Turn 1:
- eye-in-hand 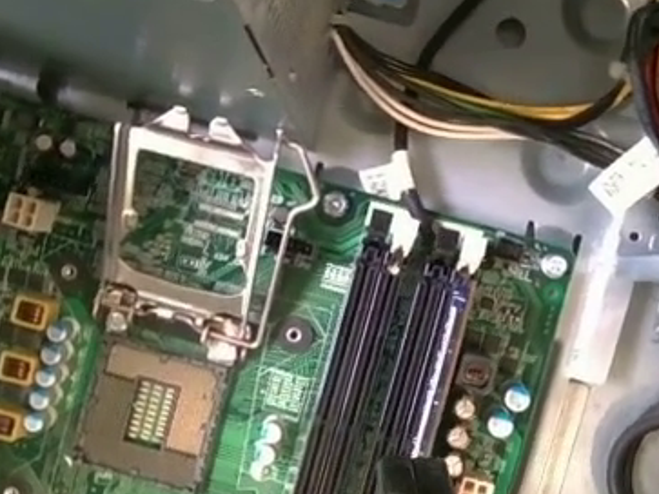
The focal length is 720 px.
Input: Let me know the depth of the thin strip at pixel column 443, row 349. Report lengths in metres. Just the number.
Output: 0.200
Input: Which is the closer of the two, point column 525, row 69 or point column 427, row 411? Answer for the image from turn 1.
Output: point column 427, row 411
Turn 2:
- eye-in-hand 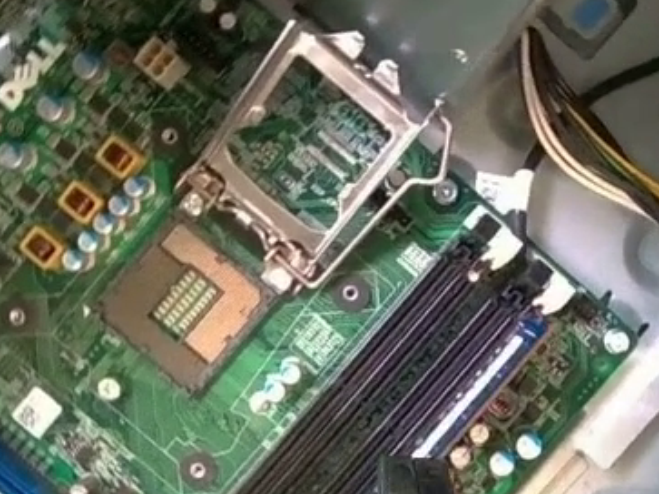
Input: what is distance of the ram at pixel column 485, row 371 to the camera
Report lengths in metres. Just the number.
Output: 0.208
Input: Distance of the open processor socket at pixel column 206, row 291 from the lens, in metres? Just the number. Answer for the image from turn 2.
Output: 0.228
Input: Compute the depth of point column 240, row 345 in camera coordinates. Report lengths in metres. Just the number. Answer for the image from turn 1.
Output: 0.227
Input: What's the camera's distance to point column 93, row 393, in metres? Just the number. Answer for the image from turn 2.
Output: 0.230
